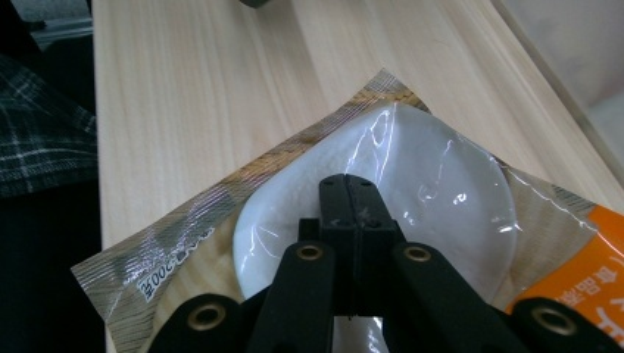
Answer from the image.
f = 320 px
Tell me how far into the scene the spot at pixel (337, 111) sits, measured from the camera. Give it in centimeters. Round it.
15

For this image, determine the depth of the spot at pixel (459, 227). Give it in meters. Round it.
0.11

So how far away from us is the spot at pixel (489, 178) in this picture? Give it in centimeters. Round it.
11

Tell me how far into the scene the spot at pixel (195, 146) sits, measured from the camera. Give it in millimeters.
143

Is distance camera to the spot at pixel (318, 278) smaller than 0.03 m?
no

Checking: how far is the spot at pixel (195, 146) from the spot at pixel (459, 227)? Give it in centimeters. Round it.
11

